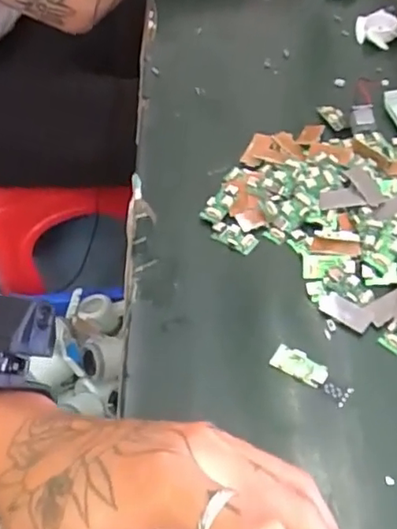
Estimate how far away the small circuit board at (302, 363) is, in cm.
33.1
